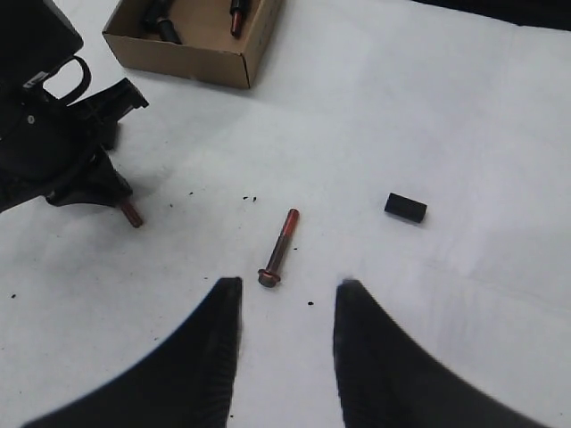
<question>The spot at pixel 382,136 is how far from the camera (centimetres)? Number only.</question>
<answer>43.6</answer>
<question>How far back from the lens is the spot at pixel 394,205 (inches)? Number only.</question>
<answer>15.5</answer>
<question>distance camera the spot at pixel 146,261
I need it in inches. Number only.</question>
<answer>15.5</answer>
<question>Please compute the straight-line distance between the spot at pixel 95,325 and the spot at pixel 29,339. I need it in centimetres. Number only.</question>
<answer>5.5</answer>
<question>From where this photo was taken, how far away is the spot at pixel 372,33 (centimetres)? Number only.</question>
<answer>49.1</answer>
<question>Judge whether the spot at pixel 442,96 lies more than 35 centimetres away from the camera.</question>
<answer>yes</answer>
